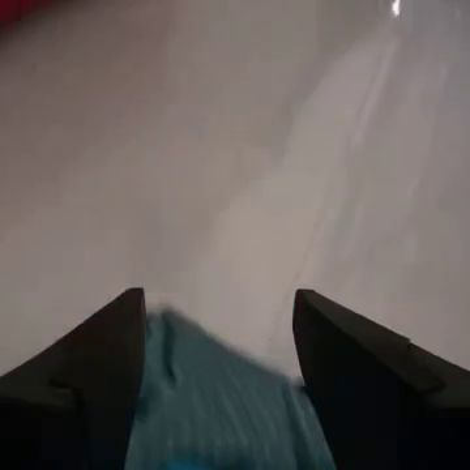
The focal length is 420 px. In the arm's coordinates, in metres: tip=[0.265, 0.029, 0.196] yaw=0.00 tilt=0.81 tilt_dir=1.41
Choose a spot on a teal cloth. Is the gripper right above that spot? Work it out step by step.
Teal cloth: at (227, 418)
Going straight down, the gripper lands at: (171, 379)
Gap right in the picture: about 0.029 m
Gap up in the picture: about -0.019 m
Picture right, in the arm's axes = (cos(yaw), sin(yaw)) = (cos(0.00), sin(0.00)) = (1.000, 0.000)
Picture up, in the arm's axes = (-sin(yaw), cos(yaw)) = (0.000, 1.000)
Move = gap right * picture right + gap up * picture up = 0.029 * (1.000, 0.000) + (-0.019) * (0.000, 1.000) = (0.029, -0.019) m
Goal = tip + move = (0.265, 0.029) + (0.029, -0.019) = (0.294, 0.010) m
Distance to move = sqrt(0.029^2 + (-0.019)^2) = 0.035 m
Lined up (within 0.02 m)? 0.035 >= 0.02, so no
